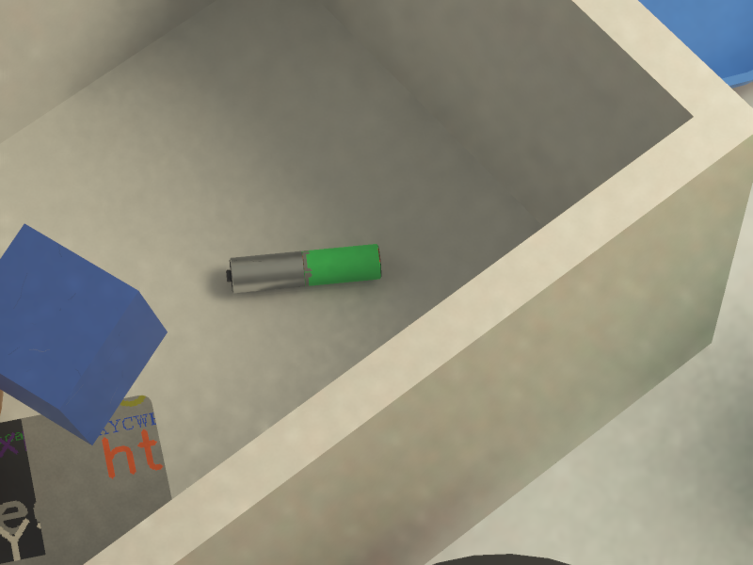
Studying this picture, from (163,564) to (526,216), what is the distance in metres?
0.223

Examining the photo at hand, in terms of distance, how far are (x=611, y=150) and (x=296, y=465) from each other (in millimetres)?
153

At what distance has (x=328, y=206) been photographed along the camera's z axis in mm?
812

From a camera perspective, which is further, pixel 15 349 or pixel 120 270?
pixel 120 270

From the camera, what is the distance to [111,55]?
0.829 metres

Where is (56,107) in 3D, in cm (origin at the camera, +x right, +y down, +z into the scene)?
(-9.8, -5.3, 82.8)

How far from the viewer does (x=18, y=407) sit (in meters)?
0.778

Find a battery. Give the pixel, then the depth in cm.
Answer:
(304,268), 79.0 cm

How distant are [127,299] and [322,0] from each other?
186mm

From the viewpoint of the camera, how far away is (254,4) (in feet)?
2.781

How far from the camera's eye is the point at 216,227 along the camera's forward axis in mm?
808

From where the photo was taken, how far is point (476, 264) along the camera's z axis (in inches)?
31.61

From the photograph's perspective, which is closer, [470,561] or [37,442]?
[470,561]

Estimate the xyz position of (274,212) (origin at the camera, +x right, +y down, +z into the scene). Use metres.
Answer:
(-0.031, -0.021, 0.811)

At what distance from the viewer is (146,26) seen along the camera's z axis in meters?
0.831

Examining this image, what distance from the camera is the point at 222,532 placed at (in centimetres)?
63.5

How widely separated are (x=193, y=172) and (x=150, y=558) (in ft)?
0.696

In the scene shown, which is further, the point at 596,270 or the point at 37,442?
the point at 37,442
